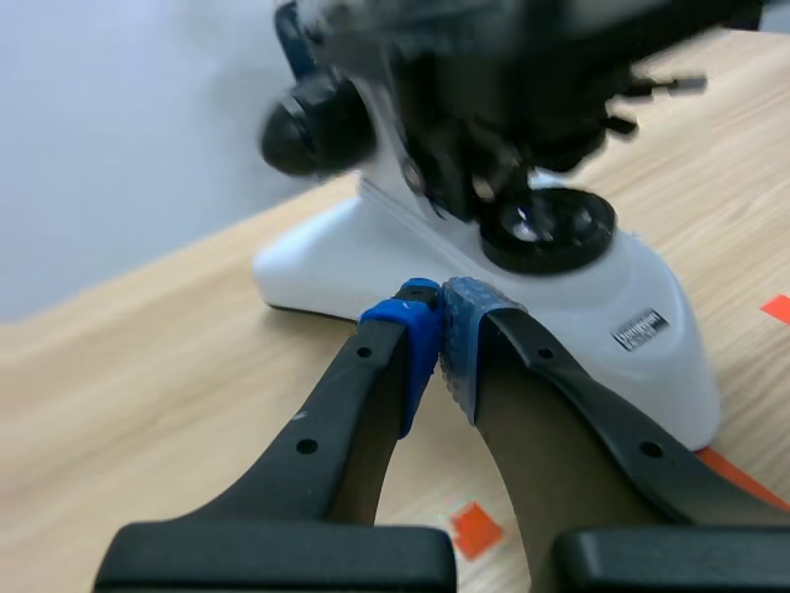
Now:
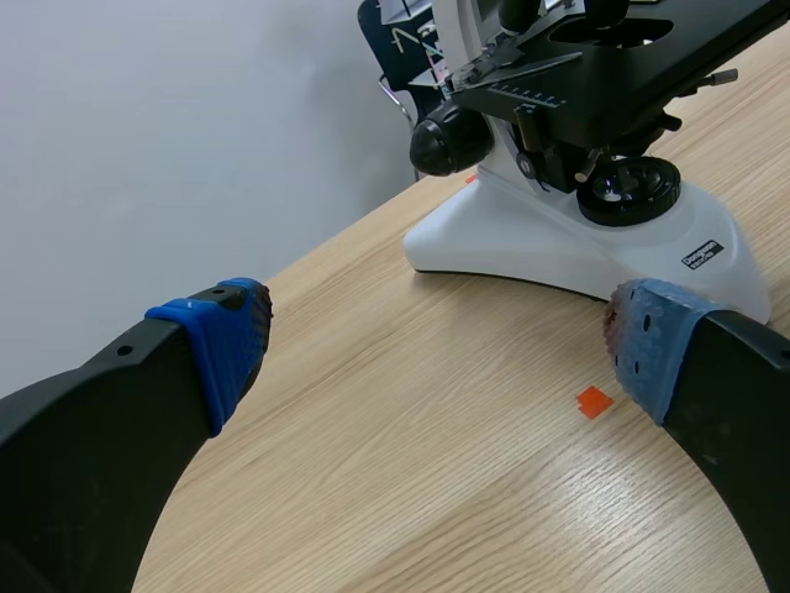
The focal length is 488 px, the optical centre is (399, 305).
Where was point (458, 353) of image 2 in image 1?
hidden
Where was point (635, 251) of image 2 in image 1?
[550, 314]
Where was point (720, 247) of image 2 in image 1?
[664, 323]
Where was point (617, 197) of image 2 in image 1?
[533, 235]
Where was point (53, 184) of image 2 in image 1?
out of view
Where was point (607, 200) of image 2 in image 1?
[519, 238]
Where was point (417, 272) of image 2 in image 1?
[269, 307]
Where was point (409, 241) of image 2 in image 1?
[259, 261]
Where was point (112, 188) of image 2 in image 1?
out of view
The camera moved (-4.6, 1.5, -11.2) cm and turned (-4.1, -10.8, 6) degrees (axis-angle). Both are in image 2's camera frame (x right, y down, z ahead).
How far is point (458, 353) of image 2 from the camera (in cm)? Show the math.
Match in image 1: hidden, so can't triangulate
Depth ≈ 40.1 cm
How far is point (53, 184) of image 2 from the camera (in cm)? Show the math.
Match in image 1: out of view, so can't triangulate
Depth ≈ 102.2 cm
